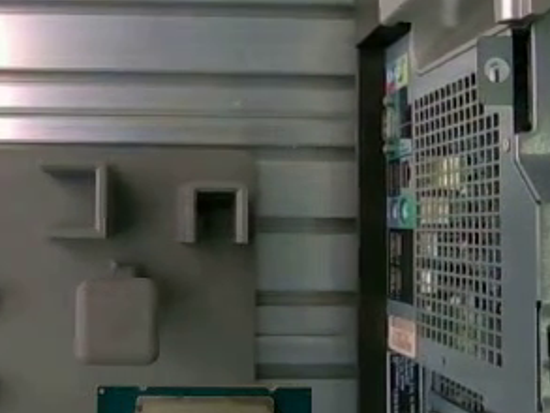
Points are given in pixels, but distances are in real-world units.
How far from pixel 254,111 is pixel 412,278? 0.123 m
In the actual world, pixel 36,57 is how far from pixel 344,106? 0.172 m
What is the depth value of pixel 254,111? 0.413 m
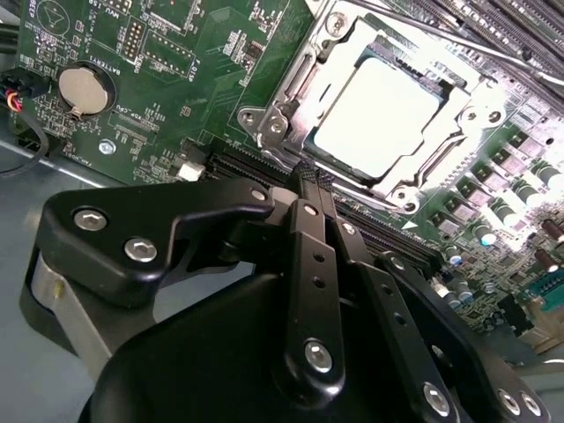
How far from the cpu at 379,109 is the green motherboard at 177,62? 0.086 m
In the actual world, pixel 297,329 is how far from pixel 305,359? 0.007 m
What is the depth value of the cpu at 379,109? 0.145 m
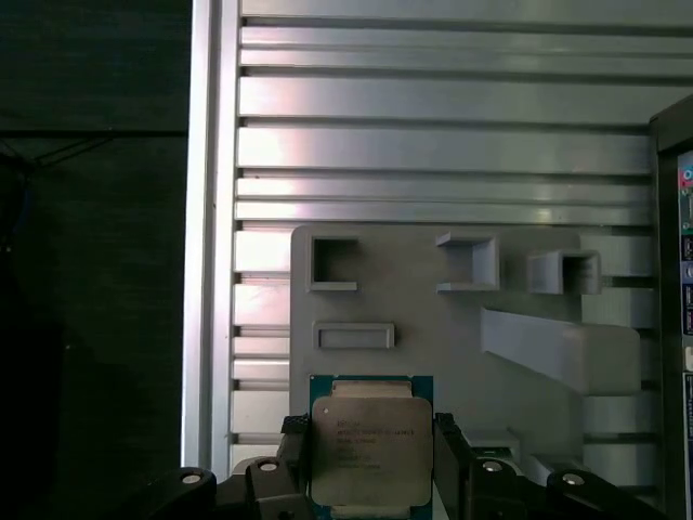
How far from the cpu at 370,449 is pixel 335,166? 0.227 m
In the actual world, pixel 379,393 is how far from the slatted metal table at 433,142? 0.231 m
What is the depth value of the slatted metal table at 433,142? 0.330 m
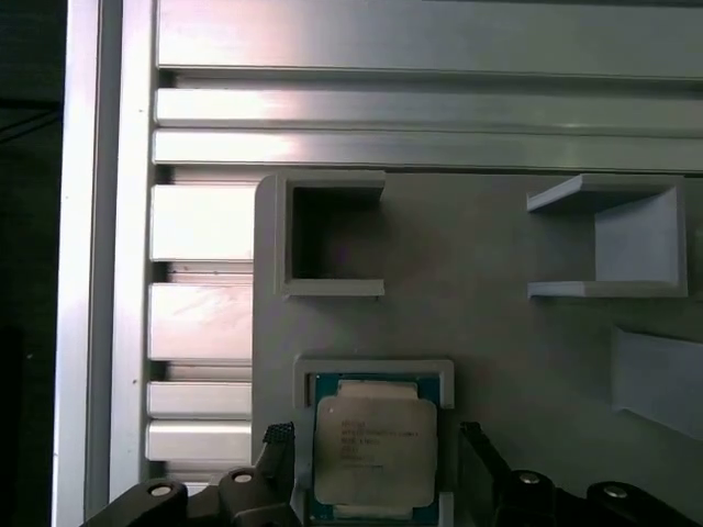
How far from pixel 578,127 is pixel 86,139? 0.203 m
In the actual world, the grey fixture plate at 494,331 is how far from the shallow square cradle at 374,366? 0.051 m
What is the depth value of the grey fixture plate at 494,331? 0.170 m
